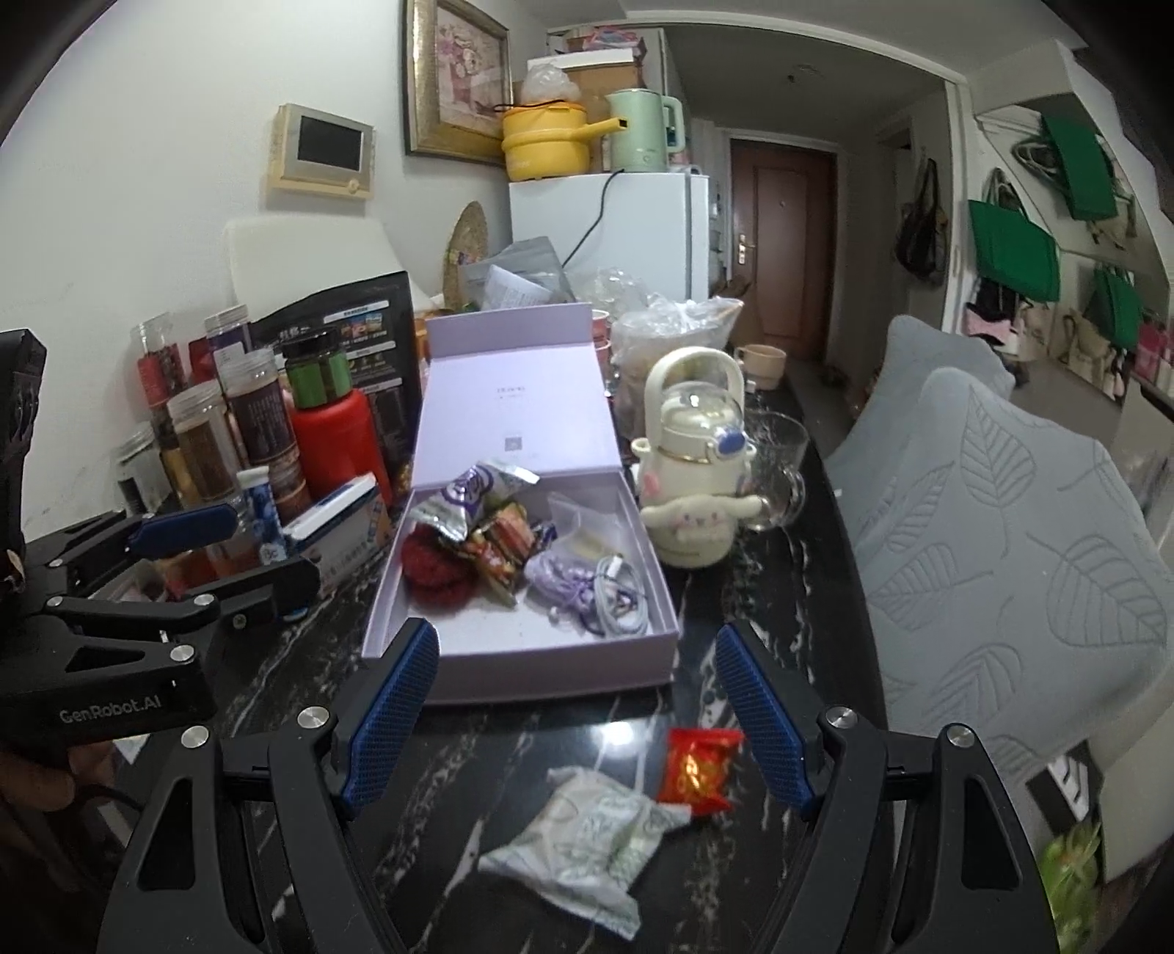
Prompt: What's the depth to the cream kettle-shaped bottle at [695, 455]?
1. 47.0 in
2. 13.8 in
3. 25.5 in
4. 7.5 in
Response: 2.

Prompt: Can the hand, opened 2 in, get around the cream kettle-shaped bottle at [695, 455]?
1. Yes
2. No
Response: 2.

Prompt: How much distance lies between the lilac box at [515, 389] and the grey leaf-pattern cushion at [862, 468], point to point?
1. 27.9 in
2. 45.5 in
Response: 1.

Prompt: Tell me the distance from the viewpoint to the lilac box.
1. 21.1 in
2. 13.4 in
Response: 1.

